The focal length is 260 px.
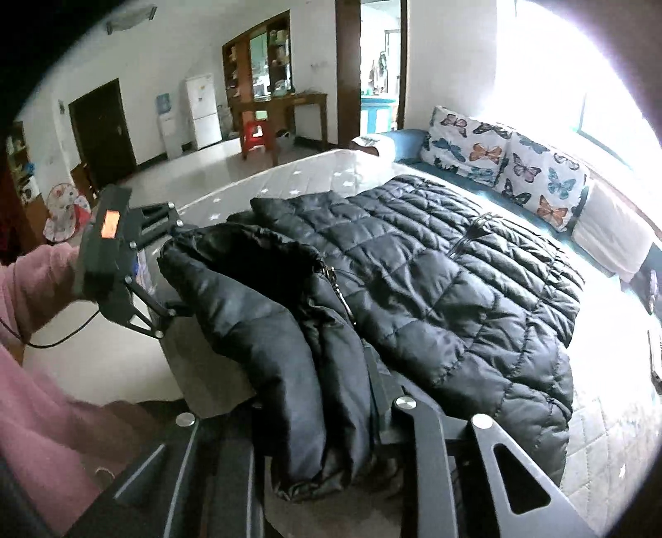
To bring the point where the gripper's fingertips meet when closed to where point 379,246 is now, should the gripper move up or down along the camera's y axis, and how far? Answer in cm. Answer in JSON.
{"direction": "up", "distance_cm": 8.0}

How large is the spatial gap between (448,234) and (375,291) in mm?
153

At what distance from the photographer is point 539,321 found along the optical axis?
21.0cm

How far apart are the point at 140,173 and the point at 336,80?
308.2cm

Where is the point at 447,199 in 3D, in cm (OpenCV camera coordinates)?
(19.8, -14.6, 39.2)

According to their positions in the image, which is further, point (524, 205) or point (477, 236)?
point (524, 205)

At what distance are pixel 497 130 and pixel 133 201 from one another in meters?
3.367

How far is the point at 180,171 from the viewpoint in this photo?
8.203 feet

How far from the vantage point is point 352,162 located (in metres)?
0.596

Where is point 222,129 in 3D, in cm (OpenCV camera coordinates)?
(-175.8, -246.8, 325.1)

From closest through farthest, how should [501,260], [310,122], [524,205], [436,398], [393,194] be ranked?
[436,398] < [501,260] < [393,194] < [524,205] < [310,122]

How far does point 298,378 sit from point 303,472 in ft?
0.120

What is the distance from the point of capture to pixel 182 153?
10.096 feet

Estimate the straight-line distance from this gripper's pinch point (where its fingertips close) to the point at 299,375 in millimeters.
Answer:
39

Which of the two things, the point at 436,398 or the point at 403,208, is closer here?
the point at 436,398

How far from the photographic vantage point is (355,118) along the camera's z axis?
82.06 inches

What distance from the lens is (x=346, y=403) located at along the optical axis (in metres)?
0.086

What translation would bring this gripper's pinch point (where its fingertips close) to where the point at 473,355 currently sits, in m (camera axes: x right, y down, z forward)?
(0.123, 0.026, 0.065)

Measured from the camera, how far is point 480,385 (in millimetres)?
171

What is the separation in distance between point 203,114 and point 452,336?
4.155 m

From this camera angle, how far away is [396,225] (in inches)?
12.91

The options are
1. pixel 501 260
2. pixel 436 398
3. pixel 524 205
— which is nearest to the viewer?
pixel 436 398

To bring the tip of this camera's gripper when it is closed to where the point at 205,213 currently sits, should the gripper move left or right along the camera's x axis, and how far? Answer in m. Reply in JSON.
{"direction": "left", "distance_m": 0.255}

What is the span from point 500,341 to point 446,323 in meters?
0.059

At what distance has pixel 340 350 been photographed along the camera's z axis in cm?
10.7

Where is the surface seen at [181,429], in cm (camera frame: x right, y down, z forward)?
(-4.9, 4.7, 6.1)

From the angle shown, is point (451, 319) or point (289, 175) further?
point (289, 175)
